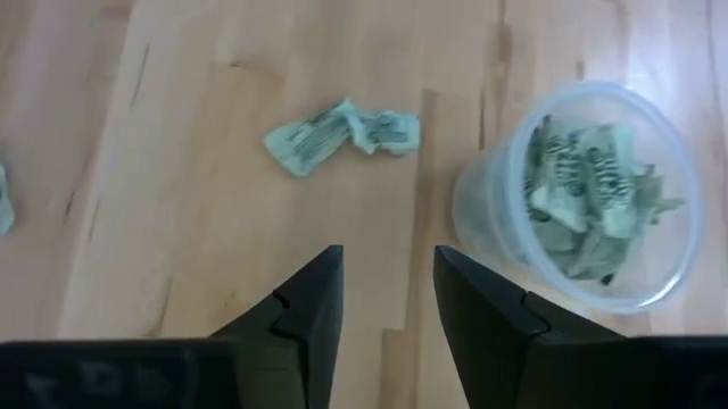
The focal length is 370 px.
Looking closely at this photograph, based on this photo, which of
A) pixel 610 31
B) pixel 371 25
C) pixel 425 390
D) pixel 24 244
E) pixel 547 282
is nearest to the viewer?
pixel 547 282

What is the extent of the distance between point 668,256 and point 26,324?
0.306 metres

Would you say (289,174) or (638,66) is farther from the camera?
(638,66)

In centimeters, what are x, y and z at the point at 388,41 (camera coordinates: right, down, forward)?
(1.7, -10.5, 24.3)

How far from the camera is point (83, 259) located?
0.599 ft

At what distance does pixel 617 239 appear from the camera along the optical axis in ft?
0.575

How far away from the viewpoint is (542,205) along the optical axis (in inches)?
6.78

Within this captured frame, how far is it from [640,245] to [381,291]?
13.4 centimetres

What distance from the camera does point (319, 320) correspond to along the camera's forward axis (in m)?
0.070

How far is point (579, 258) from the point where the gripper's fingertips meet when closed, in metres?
0.110

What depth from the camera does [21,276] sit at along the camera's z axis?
17.5cm

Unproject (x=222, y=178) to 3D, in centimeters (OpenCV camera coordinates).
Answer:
(-7.8, -1.3, 20.5)

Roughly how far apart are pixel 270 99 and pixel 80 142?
3.94 inches

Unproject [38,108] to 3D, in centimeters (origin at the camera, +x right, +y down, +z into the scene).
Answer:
(-16.5, -4.8, 18.7)

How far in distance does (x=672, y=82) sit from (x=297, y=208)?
1.065 ft

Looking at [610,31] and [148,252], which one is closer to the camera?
[148,252]

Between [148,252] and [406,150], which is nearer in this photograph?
[148,252]

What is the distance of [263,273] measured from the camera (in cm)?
20.3

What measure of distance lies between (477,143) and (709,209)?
210 mm

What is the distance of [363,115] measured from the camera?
22.1cm

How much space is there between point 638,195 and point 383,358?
0.157 metres

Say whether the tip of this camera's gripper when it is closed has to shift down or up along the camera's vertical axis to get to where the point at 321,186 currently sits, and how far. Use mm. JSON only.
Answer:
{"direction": "up", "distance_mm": 27}

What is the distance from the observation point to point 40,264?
0.178 meters

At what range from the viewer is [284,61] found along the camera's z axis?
0.732ft

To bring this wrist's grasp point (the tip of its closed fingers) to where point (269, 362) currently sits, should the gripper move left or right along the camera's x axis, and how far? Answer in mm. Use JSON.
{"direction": "left", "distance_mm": 22}

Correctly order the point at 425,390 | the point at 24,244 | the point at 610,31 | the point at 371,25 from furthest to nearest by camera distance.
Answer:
the point at 610,31 → the point at 371,25 → the point at 425,390 → the point at 24,244

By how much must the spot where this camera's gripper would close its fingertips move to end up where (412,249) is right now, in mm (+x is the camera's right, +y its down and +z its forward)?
(20, 10, 118)
